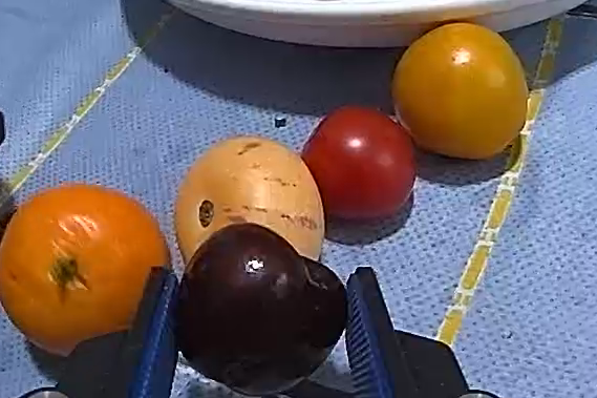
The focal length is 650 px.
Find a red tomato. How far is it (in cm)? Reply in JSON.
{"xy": [362, 163], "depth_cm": 16.2}
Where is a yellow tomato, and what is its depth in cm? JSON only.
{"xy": [461, 87], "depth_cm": 16.4}
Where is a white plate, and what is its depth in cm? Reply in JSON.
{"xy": [362, 21], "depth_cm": 18.3}
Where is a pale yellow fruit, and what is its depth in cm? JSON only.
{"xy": [246, 177], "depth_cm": 15.0}
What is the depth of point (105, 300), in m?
0.14
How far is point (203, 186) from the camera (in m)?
0.16
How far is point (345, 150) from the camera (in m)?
0.16
